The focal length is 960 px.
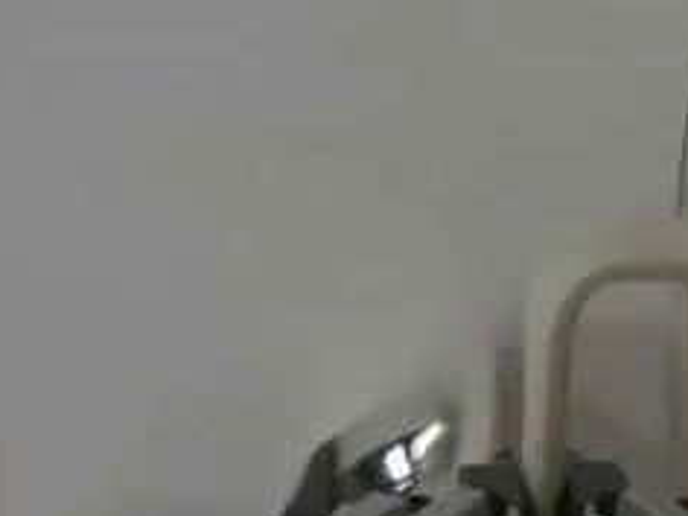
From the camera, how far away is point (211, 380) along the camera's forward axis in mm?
657

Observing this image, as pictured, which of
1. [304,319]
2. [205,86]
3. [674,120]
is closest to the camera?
[674,120]

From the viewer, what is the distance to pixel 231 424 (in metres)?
0.673

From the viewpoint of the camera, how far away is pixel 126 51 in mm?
553

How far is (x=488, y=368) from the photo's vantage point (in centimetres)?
56.9

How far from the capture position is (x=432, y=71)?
0.528 meters

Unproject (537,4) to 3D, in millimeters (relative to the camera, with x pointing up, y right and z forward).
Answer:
(135, 103, 500)

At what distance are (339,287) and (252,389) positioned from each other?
102mm

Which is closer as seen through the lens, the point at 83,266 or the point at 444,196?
the point at 444,196

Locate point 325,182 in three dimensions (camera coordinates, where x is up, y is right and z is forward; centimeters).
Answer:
(4.5, -0.9, 57.3)

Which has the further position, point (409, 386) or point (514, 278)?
point (409, 386)

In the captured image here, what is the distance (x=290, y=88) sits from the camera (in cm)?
54.8

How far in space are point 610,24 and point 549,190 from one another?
10.4 centimetres

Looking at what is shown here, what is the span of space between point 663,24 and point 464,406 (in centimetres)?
24.3

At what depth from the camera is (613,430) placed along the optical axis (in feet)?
1.985

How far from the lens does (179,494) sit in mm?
708

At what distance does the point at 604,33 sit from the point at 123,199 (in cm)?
29.9

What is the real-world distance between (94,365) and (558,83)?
35.6cm

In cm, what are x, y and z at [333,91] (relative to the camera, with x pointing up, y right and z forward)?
(9.3, -0.4, 54.4)

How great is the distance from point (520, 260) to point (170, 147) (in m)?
0.216

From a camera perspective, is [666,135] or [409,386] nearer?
[666,135]

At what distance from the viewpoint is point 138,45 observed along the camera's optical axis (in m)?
0.550

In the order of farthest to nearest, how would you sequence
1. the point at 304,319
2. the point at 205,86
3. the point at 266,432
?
the point at 266,432, the point at 304,319, the point at 205,86
